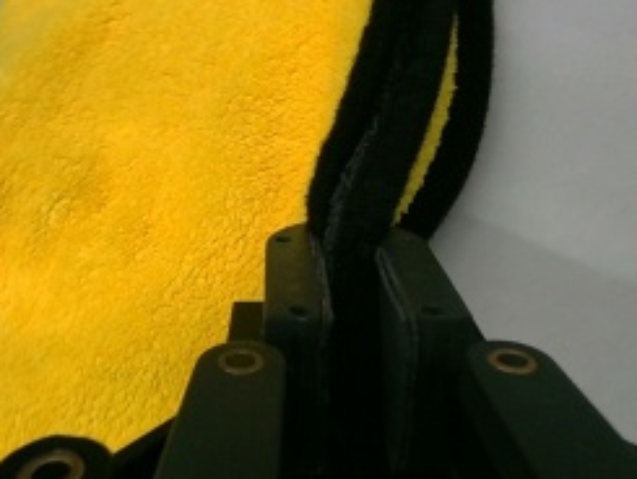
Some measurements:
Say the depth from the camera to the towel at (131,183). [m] The estimated depth of the towel at (131,183) from the camera is 0.136 m.
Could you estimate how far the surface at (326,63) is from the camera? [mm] The surface at (326,63) is at a depth of 133 mm.
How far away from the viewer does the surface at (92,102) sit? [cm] From where the picture was taken, the surface at (92,102) is about 15.5 cm away.
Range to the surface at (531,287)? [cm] Along the camera's viewing axis, the surface at (531,287) is 11.6 cm out.
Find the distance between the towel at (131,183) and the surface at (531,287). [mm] The actual distance between the towel at (131,183) and the surface at (531,287) is close to 94 mm.
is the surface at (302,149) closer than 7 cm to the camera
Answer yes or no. no
